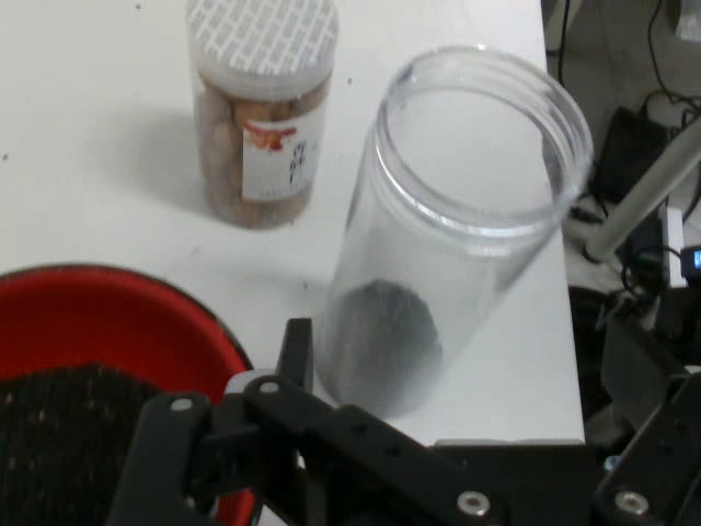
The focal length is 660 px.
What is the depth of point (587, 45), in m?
1.292
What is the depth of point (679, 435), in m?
0.112
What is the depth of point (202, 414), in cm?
12.6
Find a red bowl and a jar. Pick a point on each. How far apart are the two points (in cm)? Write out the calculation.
Red bowl: pixel (71, 315), depth ~ 28.6 cm
Jar: pixel (261, 54), depth ~ 27.0 cm
Difference across the image ~ 13.5 cm
Depth difference = 28.6 - 27.0 = 1.6 cm
Distance = sqrt(difference across the image**2 + depth difference**2) = sqrt(13.5**2 + 1.6**2) = 13.6 cm
